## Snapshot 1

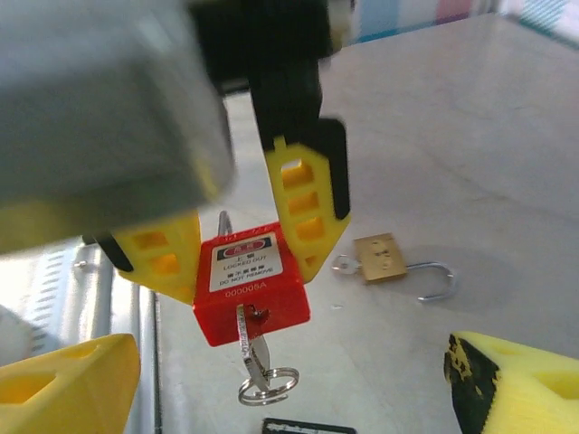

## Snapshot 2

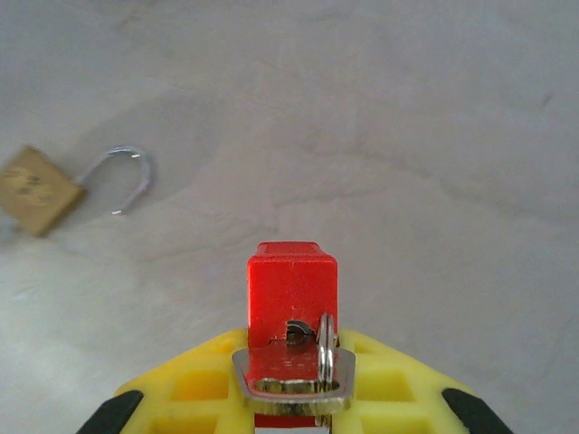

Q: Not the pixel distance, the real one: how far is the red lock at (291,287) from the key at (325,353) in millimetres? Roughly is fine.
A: Somewhere around 15 millimeters.
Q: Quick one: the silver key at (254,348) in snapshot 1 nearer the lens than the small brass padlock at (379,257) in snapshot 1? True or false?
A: True.
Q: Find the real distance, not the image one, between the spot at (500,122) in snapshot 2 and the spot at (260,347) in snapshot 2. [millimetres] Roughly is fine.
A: Somewhere around 249 millimeters.
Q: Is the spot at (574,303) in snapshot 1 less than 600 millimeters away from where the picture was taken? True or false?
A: True.
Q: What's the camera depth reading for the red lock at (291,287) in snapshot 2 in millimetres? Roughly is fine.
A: It's roughly 78 millimeters from the lens.
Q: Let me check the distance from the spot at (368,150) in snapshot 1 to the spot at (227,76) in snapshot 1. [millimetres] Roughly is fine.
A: They're about 399 millimeters apart.
